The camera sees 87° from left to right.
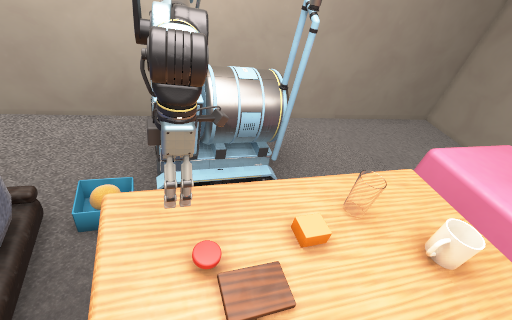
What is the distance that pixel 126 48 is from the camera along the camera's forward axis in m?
1.793

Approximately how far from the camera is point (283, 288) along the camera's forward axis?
516mm

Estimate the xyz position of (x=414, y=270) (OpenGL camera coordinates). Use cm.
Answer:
(37.1, -25.9, -63.2)

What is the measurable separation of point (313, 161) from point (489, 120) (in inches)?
79.18

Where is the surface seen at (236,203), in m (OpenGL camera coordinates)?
(-0.049, -0.109, -0.676)

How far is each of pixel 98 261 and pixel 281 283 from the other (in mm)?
345

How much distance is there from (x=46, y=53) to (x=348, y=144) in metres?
2.345

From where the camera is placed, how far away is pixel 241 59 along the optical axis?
2.091 meters

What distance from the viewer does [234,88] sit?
1.361m

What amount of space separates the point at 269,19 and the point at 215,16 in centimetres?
39.7

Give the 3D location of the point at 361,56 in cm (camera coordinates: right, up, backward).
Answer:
(94.8, 93.0, -242.5)

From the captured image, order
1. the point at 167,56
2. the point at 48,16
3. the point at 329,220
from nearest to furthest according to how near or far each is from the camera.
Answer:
the point at 167,56
the point at 329,220
the point at 48,16

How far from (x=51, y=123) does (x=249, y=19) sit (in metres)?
1.546

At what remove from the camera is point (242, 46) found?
2.028 meters

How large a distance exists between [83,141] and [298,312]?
1.803 meters

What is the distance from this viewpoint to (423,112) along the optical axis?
322.9 cm

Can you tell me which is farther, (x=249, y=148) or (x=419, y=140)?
(x=419, y=140)

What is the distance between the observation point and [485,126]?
2744mm

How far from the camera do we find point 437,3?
231.6 cm

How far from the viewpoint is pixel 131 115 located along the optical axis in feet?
6.910

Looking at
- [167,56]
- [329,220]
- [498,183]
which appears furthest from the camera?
[498,183]

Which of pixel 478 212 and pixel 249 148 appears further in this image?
pixel 249 148
